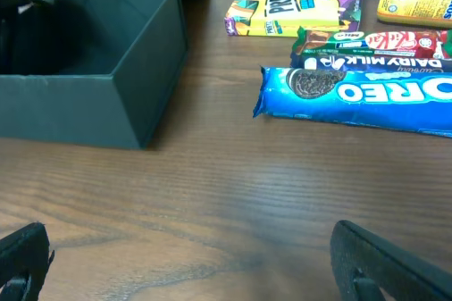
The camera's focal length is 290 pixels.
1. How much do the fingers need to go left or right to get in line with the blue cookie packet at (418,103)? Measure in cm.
Should be 17.1 cm to the right.
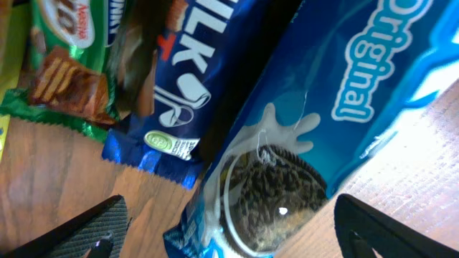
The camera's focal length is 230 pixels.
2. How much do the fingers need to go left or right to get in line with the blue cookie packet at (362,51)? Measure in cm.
Should be 3.1 cm to the right.
